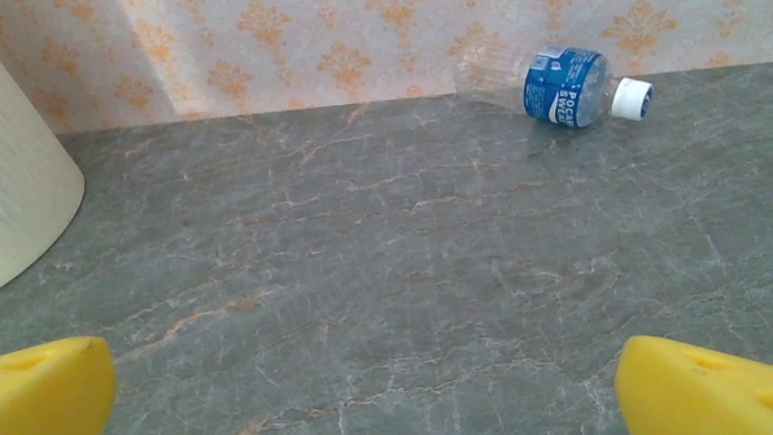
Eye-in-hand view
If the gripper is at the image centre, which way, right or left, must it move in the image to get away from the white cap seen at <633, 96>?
left
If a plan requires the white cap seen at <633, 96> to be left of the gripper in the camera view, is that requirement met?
no
